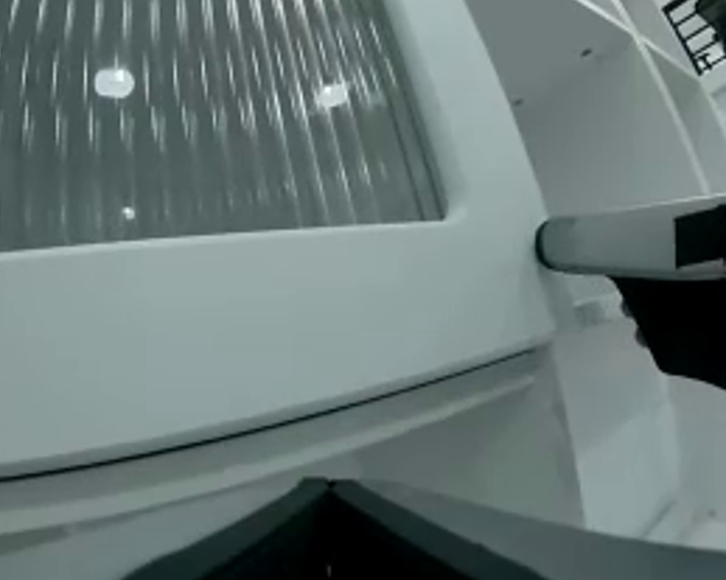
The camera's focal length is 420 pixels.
Does the spot at pixel <455, 340> appear deeper in the image than the spot at pixel <441, 141>? Format: JSON
Answer:
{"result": false}
Along the viewing direction, how far away is the door at <200, 49> in cm? A rough figure will do. Format: JSON
Answer:
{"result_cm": 14}
Which is nearest the camera out of the spot at pixel <166, 385> and the spot at pixel <486, 175>? Format: JSON
Answer:
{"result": "spot at pixel <166, 385>"}
Find the distance between the spot at pixel <475, 458> and the camera. In cm, please. A rough figure will do. Format: JSON
Answer:
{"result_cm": 25}
